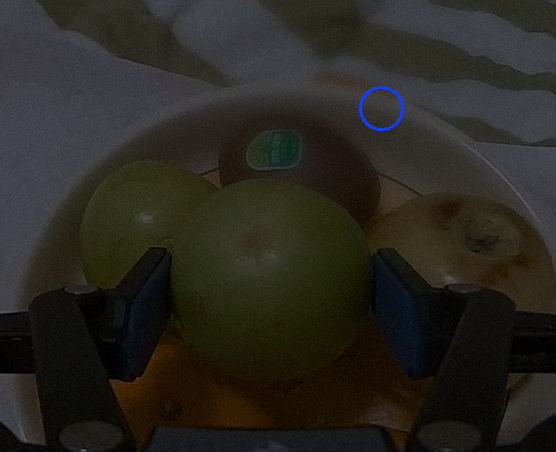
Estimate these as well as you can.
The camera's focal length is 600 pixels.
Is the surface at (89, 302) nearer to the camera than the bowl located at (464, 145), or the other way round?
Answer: the surface at (89, 302)
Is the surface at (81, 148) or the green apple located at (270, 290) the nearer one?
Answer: the green apple located at (270, 290)
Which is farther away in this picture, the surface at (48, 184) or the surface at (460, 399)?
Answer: the surface at (48, 184)
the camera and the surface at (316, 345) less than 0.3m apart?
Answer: yes
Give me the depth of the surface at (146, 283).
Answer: 0.121m
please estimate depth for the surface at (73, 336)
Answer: 0.086m
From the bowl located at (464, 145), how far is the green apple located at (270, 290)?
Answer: 0.139m
